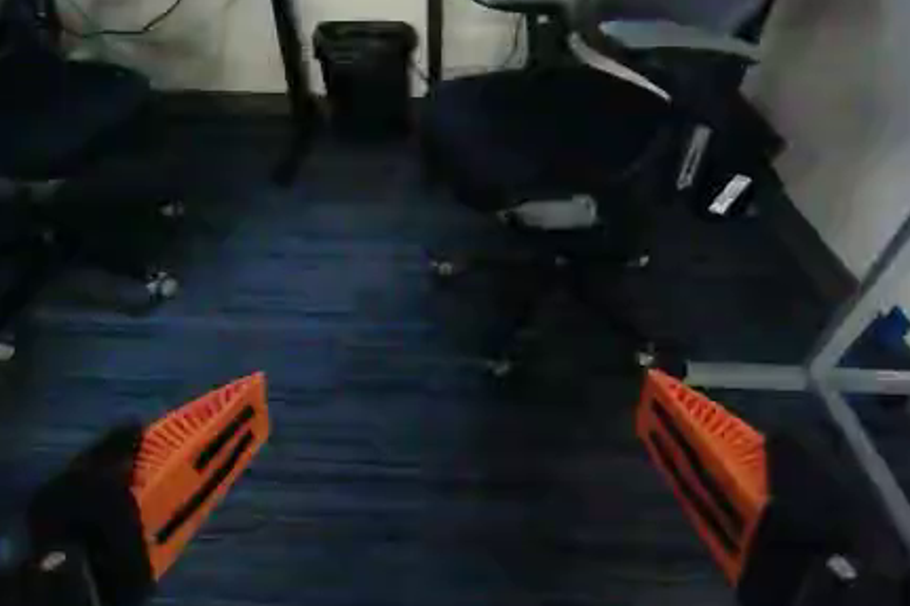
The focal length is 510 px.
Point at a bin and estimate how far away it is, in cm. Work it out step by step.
Position in the image: (364, 77)
Edges: (365, 22), (365, 140)
Size in pixels = 140 - 22 = 118 px
Actual size ~ 44.8 cm
Depth = focal length * actual size / size in pixels = 510 * 44.8 / 118 = 193.6 cm
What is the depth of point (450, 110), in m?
1.078
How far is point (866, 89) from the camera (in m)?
1.334
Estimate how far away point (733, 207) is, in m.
1.659
